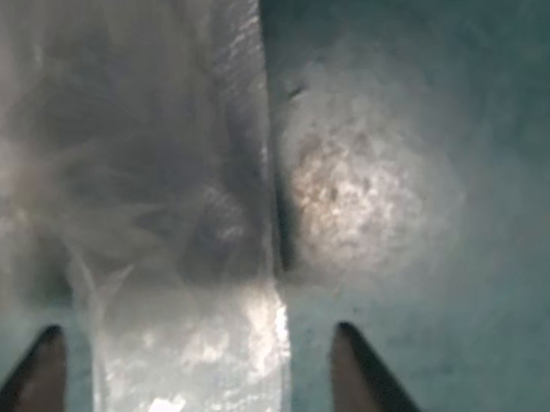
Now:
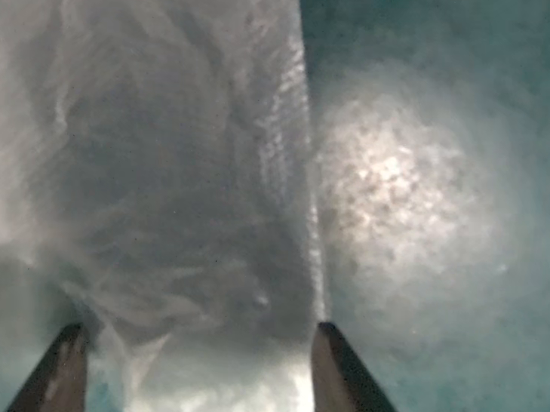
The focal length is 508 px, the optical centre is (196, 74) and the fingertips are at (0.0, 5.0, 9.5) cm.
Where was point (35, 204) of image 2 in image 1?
[12, 137]
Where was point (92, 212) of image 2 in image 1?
[64, 148]
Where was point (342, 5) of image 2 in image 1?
out of view
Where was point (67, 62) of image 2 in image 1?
[45, 5]
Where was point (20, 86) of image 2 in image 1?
[1, 26]
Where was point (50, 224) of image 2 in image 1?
[25, 158]
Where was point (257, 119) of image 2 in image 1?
[215, 66]
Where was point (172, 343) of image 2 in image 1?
[135, 274]
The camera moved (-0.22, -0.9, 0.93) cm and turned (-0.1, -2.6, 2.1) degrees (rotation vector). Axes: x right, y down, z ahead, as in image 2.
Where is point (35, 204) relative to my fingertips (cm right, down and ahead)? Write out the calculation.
Match in image 1: (12, 137)
Lens distortion: small, but non-square pixels can throw off triangulation
Depth ~ 9.0 cm
Right of the camera = (x - centre x) * depth / focal length = (35 - 196) * 9.0 / 508 = -2.9 cm
Down from the camera = (y - centre y) * depth / focal length = (204 - 74) * 9.0 / 508 = 2.3 cm
Offset = (right, down, depth) - fingertips = (-2.9, 2.3, 9.0) - (0.0, 5.0, 9.5) = (-2.9, -2.7, -0.5) cm
Between the fingers? no
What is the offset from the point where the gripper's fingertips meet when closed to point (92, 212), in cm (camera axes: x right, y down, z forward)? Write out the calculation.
Match in image 1: (64, 148)
Lens distortion: small
With the camera's turn undone = (64, 148) rotated by (0.1, 2.6, -2.1) degrees = (91, 151)
Shift in y = 151 - 212 = -61 px
Pixels from centre = 151 - 74 = 77 px
Depth = (focal length * move down - pixels from centre * move ahead) / shift = (508 * (-0.9) - 77 * 0.93) / (-61) = (-457.2 - 71.61) / (-61) = -528.81 / (-61) = 8.7 cm
Right of the camera ~ -1.8 cm
Down from the camera ~ 2.2 cm
Offset = (right, down, depth) - fingertips = (-1.8, 2.2, 8.7) - (0.0, 5.0, 9.5) = (-1.8, -2.8, -0.8) cm
Between the fingers? no
